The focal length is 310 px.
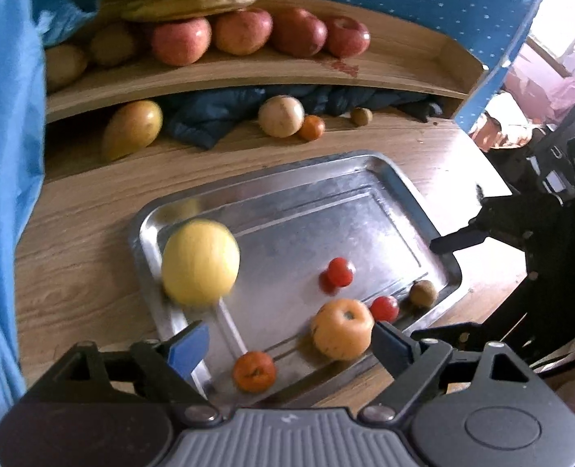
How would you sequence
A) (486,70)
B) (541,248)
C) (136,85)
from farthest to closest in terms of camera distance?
(486,70)
(136,85)
(541,248)

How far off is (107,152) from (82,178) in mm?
40

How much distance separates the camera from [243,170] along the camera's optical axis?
1.037 feet

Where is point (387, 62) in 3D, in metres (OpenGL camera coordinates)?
(0.152, 0.266, -0.393)

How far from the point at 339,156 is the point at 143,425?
0.326m

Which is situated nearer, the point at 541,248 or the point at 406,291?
the point at 541,248

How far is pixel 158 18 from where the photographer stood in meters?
0.228

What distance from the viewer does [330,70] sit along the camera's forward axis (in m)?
0.339

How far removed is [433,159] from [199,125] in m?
0.327

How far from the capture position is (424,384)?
0.206 ft

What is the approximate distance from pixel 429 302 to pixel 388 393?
0.228m

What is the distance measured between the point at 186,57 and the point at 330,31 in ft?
0.620

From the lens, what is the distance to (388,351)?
110 mm

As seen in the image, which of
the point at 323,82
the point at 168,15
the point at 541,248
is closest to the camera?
the point at 541,248

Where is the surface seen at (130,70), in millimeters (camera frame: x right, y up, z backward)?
(-177, 186, -271)

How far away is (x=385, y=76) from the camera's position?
368 mm

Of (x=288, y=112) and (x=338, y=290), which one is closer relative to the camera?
(x=338, y=290)

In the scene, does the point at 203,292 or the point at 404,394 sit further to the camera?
the point at 203,292

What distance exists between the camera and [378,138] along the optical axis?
0.393 metres

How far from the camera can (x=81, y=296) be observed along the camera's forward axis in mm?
214

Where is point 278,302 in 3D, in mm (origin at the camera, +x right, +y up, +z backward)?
(-8, -58, -252)

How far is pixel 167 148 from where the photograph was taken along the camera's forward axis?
0.310 meters

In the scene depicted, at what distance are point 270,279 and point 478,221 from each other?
18.7 centimetres
